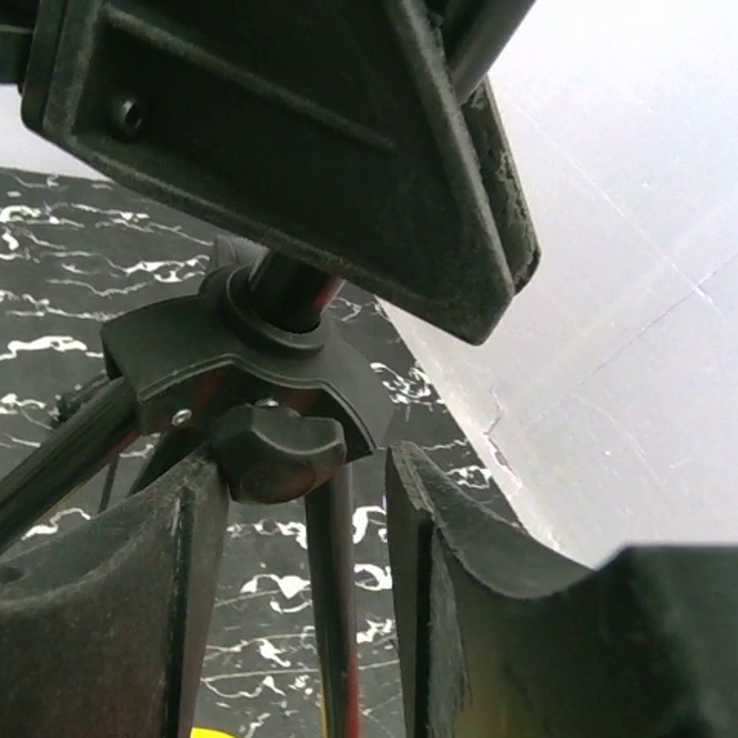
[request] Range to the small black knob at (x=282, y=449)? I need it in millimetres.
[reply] roughly 126 mm
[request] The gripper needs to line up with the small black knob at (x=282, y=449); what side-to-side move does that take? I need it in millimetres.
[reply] left by 3 mm
